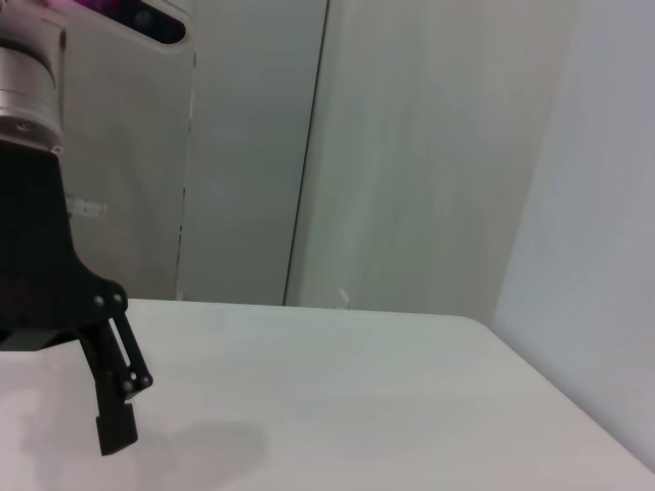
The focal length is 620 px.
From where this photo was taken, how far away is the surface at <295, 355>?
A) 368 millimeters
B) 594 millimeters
B
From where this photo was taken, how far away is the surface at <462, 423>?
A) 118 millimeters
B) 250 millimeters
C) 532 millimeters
C
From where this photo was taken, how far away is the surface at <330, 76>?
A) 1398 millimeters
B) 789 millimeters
A
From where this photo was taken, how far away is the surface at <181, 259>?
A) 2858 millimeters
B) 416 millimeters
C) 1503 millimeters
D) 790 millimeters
C
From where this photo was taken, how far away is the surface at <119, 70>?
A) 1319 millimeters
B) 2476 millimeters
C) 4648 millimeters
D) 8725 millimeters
A
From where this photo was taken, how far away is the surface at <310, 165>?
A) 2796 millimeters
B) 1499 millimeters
B
